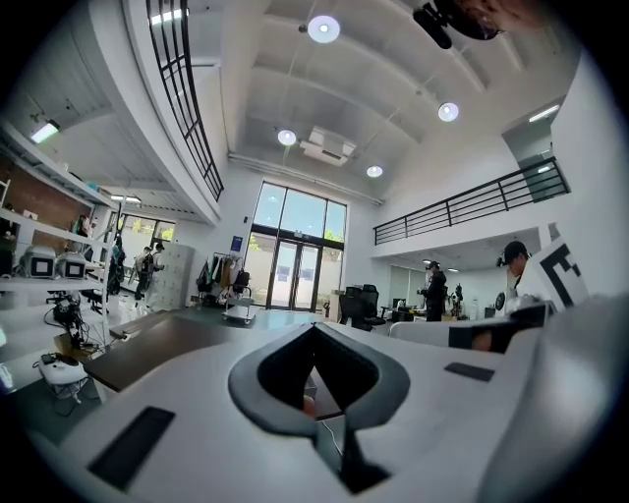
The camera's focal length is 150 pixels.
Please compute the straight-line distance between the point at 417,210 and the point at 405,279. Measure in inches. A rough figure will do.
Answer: ~144 in
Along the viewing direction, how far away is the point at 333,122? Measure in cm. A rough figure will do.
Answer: ~395 cm
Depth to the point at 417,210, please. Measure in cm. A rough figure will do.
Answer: ~426 cm
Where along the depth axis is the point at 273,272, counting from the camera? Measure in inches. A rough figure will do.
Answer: ~193 in
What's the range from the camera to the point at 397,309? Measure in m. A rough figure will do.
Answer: ~3.01 m
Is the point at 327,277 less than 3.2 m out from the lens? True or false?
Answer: false
